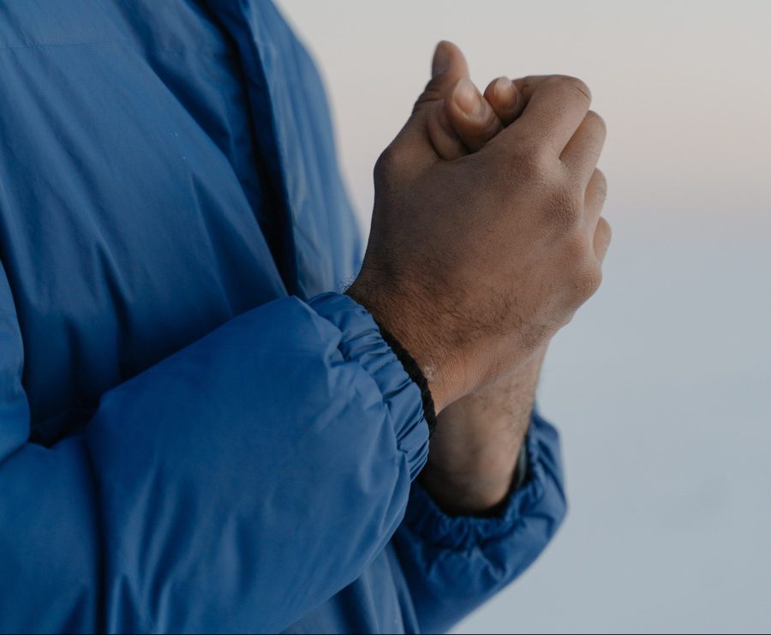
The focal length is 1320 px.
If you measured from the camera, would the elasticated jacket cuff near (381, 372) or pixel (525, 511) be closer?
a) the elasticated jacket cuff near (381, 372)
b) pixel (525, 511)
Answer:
a
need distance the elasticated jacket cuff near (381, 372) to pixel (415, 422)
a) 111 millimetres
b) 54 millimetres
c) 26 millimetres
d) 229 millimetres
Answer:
c
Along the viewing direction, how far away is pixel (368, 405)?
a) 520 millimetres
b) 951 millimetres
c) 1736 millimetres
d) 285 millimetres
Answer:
a
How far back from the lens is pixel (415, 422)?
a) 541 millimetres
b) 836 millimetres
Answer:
a
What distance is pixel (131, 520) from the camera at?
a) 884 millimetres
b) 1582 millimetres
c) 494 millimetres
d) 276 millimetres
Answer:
c
